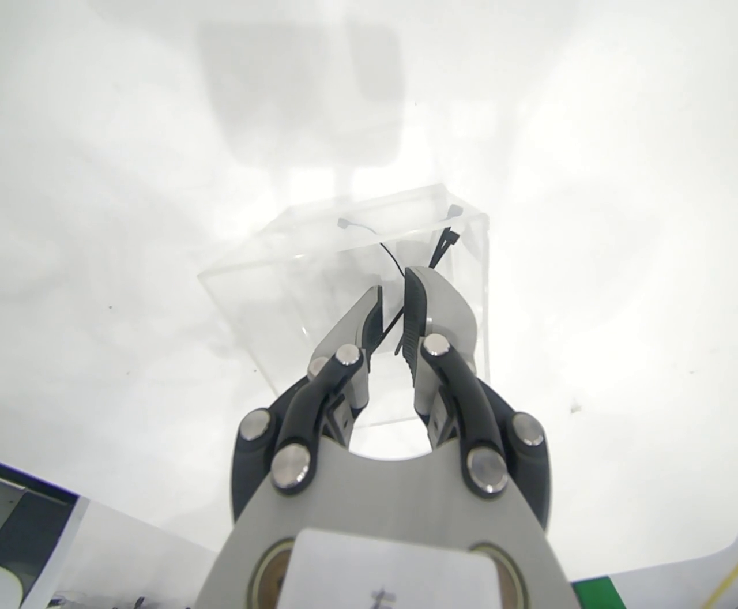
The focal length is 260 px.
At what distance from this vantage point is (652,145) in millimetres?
110

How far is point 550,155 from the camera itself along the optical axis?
10.9cm

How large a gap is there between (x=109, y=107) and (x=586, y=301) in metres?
0.232

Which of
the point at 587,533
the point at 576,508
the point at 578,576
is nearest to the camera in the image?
the point at 576,508

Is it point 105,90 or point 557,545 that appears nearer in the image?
point 105,90

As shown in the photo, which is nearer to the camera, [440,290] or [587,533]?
[440,290]

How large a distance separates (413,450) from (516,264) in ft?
0.572

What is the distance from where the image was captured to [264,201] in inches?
4.35

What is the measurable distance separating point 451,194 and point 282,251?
0.271ft

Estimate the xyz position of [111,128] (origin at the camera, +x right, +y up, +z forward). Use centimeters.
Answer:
(-10.4, 5.8, 9.5)

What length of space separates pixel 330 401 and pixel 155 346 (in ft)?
0.444

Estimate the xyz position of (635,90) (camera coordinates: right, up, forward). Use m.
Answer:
(0.095, 0.076, 0.100)

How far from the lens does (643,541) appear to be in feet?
1.119

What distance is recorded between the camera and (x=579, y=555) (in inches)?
14.01

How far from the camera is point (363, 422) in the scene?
0.189 m

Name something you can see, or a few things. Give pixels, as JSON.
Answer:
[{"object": "clear box", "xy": [249, 289]}, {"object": "black zip tie", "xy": [396, 262]}]

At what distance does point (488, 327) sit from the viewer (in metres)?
0.152

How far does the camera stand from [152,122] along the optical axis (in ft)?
0.312
